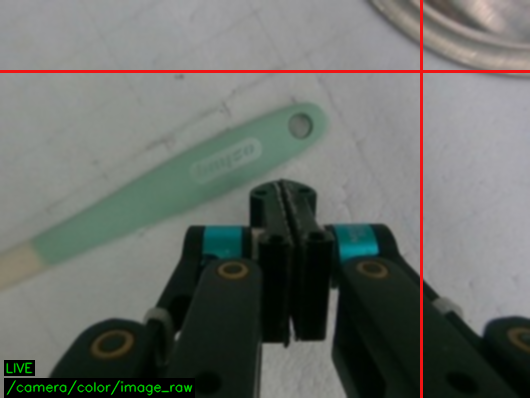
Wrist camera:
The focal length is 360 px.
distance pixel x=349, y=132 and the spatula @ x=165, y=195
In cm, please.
6.6
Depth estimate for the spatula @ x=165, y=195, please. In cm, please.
12.2
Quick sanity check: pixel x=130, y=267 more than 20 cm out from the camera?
No.
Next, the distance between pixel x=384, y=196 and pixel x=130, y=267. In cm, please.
9.2
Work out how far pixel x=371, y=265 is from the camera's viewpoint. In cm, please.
6.9
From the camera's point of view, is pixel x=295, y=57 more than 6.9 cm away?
Yes.
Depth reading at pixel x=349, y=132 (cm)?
12.3
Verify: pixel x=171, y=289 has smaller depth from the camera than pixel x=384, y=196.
Yes.
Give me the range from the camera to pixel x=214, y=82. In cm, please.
12.0
